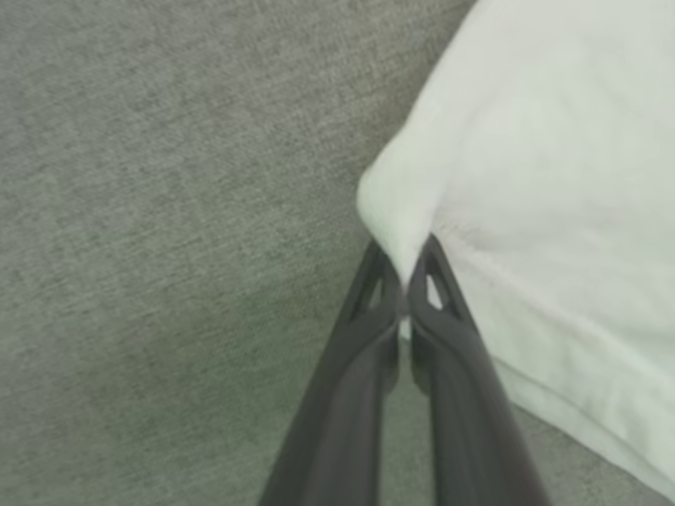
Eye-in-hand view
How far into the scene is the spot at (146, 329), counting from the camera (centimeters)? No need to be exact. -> It's roughly 11 cm from the lens.
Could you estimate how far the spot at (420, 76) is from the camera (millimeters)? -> 98 mm or so.
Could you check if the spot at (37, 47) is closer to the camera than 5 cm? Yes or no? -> no
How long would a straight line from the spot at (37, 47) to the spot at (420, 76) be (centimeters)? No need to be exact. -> roughly 8 cm
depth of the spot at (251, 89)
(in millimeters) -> Its depth is about 101 mm.
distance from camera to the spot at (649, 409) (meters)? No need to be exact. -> Approximately 0.11 m.
